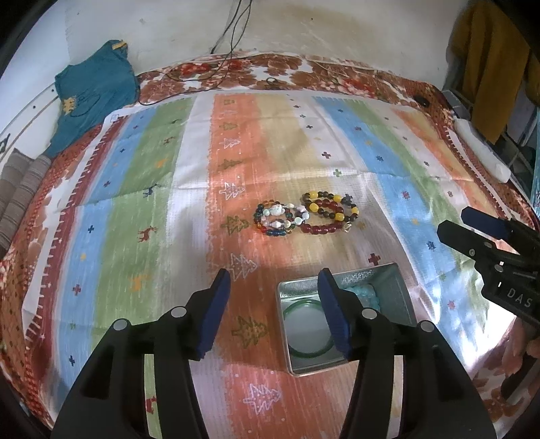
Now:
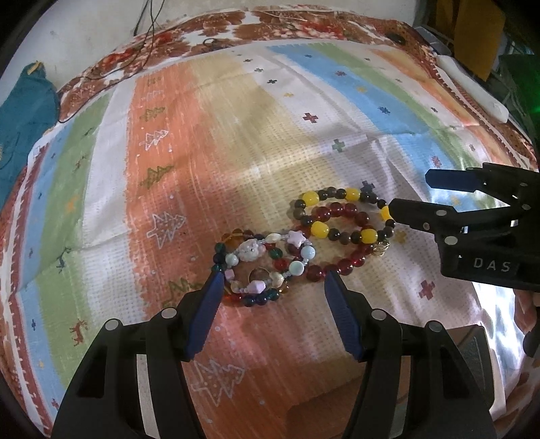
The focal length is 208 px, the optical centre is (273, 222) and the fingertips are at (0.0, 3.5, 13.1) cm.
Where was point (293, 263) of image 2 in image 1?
[297, 217]
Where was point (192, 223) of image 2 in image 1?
[248, 192]
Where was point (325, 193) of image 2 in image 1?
[322, 193]
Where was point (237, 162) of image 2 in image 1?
[279, 168]
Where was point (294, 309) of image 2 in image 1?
[292, 241]
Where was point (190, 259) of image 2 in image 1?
[242, 209]
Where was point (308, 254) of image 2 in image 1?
[305, 216]
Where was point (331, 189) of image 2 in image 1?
[326, 193]
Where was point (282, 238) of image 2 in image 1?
[294, 207]
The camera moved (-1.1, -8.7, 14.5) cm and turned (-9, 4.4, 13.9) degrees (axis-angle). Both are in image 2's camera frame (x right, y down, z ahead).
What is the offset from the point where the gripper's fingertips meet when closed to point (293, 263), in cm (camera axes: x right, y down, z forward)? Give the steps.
Match in image 1: (297, 217)
Lens distortion: small
Corrected for the turn = (297, 217) rotated by (9, -4.4, -13.9) degrees = (275, 181)
Shift in y = 181 - 263 = -82 px
Pixels from centre = 181 - 222 = -41 px
Depth = (focal length * move down - pixels from centre * move ahead) / shift = (208 * (-8.7) - (-41) * 14.5) / (-82) = (-1809.6 - (-594.5)) / (-82) = -1215.1 / (-82) = 14.8 cm
Right of the camera = (x - centre x) * depth / focal length = (293 - 273) * 14.8 / 208 = 1.4 cm
Down from the camera = (y - centre y) * depth / focal length = (263 - 222) * 14.8 / 208 = 2.9 cm
Offset = (right, down, depth) - fingertips = (1.4, 2.9, 14.8) - (0.0, 3.5, 13.1) = (1.4, -0.6, 1.7) cm
Is that point where the fingertips would close? no
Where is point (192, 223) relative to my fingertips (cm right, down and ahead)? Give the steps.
Match in image 1: (248, 192)
Lens distortion: small
Corrected for the turn = (248, 192) rotated by (9, -4.4, -13.9) degrees = (220, 167)
Shift in y = 167 - 223 = -56 px
Pixels from centre = 167 - 222 = -55 px
Depth = (focal length * move down - pixels from centre * move ahead) / shift = (208 * (-8.7) - (-55) * 14.5) / (-56) = (-1809.6 - (-797.5)) / (-56) = -1012.1 / (-56) = 18.1 cm
Right of the camera: about -7.5 cm
Down from the camera: about 0.1 cm
Offset = (right, down, depth) - fingertips = (-7.5, 0.1, 18.1) - (0.0, 3.5, 13.1) = (-7.5, -3.4, 5.0) cm
Is that point where the fingertips would close? no
